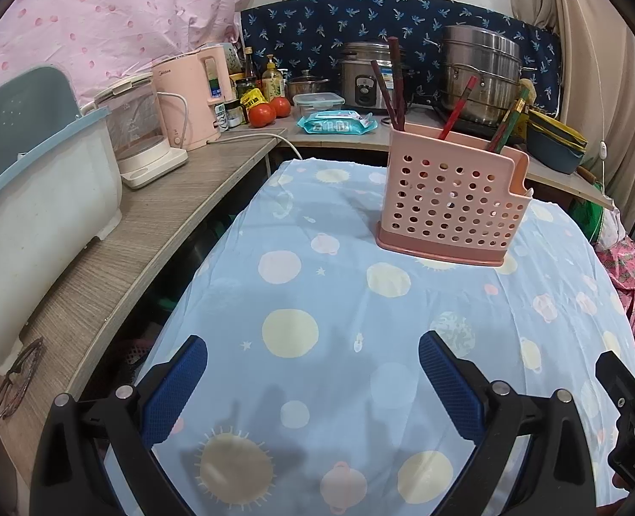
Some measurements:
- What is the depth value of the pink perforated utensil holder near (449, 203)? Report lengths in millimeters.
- Its depth is about 259 millimeters.
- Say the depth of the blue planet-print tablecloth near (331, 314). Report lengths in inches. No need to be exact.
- Maybe 10 inches.
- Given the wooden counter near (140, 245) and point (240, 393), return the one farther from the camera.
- Farther: the wooden counter near (140, 245)
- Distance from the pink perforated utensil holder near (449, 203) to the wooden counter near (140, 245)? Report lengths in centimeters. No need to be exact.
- Looks like 37 centimeters.
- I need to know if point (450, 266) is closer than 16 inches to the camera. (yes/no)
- Yes
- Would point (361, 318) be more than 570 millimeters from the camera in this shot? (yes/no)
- No
